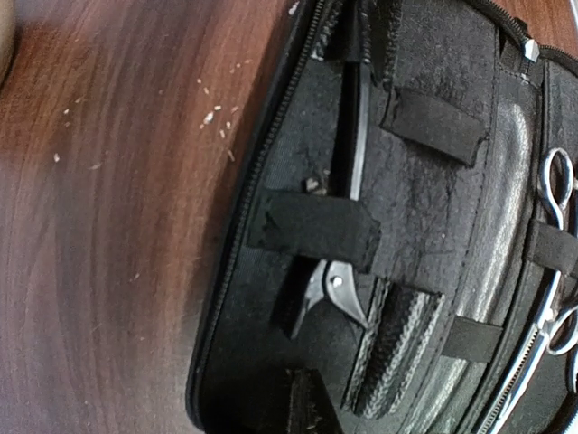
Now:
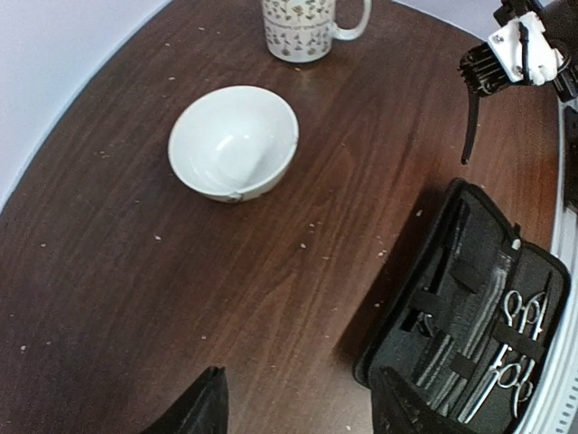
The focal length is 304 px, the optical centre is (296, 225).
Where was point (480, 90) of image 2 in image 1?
moved
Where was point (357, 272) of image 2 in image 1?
[161, 176]
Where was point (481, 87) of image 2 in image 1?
moved
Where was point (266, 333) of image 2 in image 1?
[52, 346]
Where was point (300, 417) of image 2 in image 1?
out of view
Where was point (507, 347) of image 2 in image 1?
[559, 277]
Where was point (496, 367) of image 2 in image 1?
[543, 324]
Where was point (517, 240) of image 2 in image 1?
[531, 43]
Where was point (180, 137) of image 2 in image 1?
out of view
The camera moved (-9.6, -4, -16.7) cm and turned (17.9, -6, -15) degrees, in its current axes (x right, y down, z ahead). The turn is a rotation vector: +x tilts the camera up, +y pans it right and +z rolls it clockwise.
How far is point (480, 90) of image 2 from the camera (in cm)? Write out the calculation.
In image 1: it moved, so can't triangulate
Depth by eye: about 16.9 cm
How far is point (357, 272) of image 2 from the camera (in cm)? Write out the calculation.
In image 1: (161, 176)
Lens distortion: too large to triangulate
Depth by eye: about 28.2 cm
